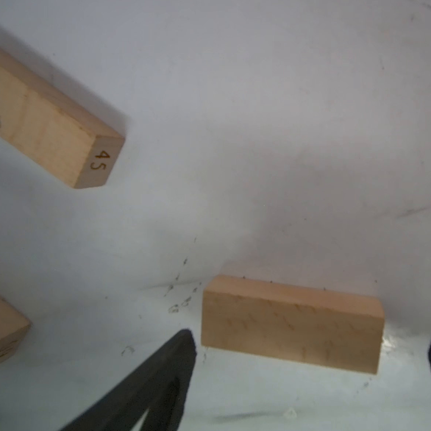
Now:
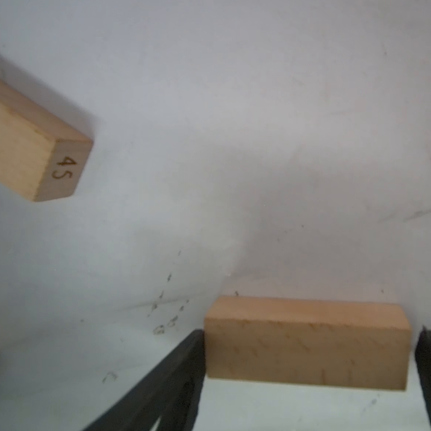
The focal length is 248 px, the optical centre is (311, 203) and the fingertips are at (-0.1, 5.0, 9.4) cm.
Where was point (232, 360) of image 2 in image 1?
[224, 331]
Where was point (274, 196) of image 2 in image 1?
[280, 191]
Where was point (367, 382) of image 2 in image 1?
[342, 363]
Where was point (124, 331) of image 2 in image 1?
[143, 309]
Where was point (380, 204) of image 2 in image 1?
[375, 202]
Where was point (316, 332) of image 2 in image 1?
[300, 313]
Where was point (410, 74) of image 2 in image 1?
[405, 87]
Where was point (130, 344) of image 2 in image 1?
[147, 321]
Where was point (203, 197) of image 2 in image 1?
[218, 190]
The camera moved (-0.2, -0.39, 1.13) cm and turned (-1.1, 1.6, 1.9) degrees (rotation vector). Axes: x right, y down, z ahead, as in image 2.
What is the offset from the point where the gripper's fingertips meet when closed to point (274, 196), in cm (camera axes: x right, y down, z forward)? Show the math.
Match in image 1: (280, 191)
Lens distortion: small
With the camera's turn undone = (280, 191) rotated by (1.1, -1.6, -1.9) degrees = (272, 187)
Shift in y = 187 - 196 = -9 px, too small to triangulate
Depth ~ 9.6 cm
Right of the camera = (x - centre x) * depth / focal length = (274 - 311) * 9.6 / 248 = -1.4 cm
Down from the camera = (y - centre y) * depth / focal length = (196 - 203) * 9.6 / 248 = -0.3 cm
Offset = (right, down, depth) - fingertips = (-1.4, -0.3, 9.6) - (-0.1, 5.0, 9.4) = (-1.3, -5.3, 0.2) cm
Between the fingers? no
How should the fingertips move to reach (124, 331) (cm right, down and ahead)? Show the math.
Match in image 1: (143, 309)
Lens distortion: small
With the camera's turn undone = (143, 309) rotated by (1.1, -1.6, -1.9) degrees = (138, 311)
Shift in y = 311 - 331 = -20 px
Pixels from centre = 311 - 203 = 108 px
Depth = (focal length * move down - pixels from centre * move ahead) / shift = (248 * (-0.39) - 108 * 1.13) / (-20) = (-96.72 - 122.04) / (-20) = -218.76 / (-20) = 10.9 cm
Right of the camera ~ -8.2 cm
Down from the camera ~ 5.3 cm
Offset = (right, down, depth) - fingertips = (-8.2, 5.3, 10.9) - (-0.1, 5.0, 9.4) = (-8.1, 0.3, 1.5) cm
Between the fingers? no
